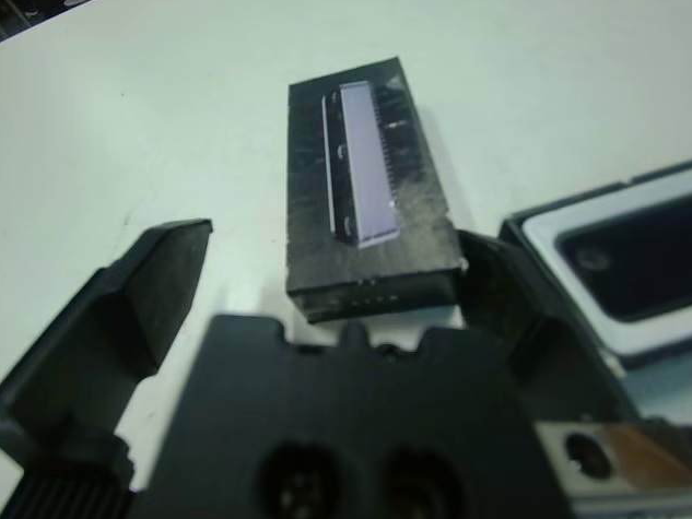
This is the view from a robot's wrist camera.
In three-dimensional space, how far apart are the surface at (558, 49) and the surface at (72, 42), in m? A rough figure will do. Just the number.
0.43
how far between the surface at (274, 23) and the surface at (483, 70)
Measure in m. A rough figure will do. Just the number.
0.16
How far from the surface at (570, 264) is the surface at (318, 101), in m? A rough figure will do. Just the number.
0.12
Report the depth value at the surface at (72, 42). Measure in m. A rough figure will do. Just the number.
0.31
